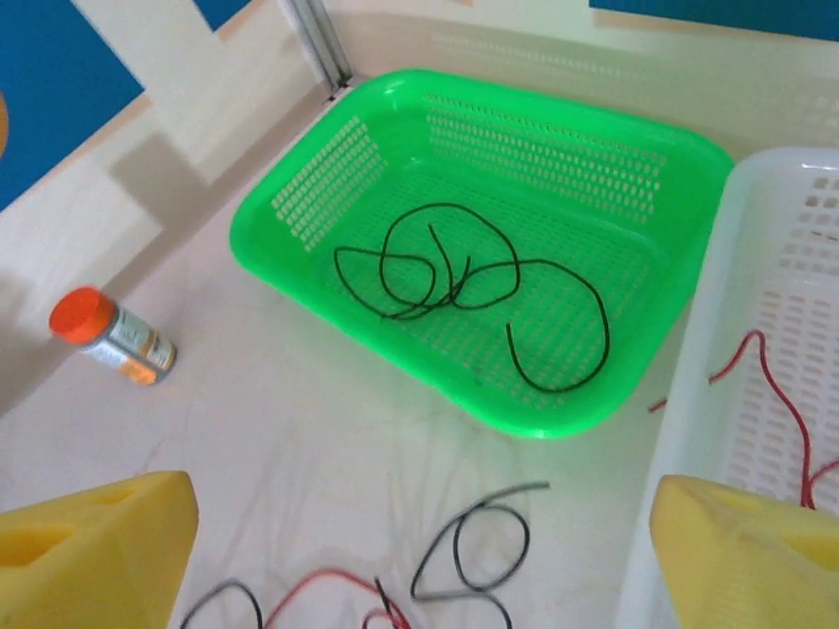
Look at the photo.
In the real world, how long is the bottle located at x=88, y=320? A rough figure will do.
12 cm
Before I pick it up, is the bottle located at x=88, y=320 wider than 3 cm? (Y/N)
Y
Which has the larger distance to the camera, the white basket located at x=770, y=271 or the green basket located at x=601, y=193?
the green basket
